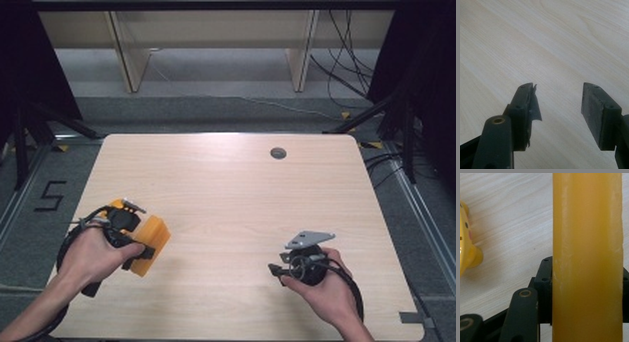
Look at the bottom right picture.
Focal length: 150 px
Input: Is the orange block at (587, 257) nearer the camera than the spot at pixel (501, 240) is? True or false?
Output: true
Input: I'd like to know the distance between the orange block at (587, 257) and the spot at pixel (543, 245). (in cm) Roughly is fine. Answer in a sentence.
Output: The real-world distance between the orange block at (587, 257) and the spot at pixel (543, 245) is approximately 14 cm.
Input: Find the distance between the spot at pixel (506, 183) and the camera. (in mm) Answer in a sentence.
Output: The z-distance from the camera to the spot at pixel (506, 183) is 213 mm.
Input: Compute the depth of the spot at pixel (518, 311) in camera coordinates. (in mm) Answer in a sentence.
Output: In this image, the depth of the spot at pixel (518, 311) is roughly 62 mm.
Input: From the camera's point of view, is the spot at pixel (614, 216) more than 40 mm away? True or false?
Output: true
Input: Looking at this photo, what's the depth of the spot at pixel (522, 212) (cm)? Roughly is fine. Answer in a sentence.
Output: The estimated depth of the spot at pixel (522, 212) from the camera is 21 cm.
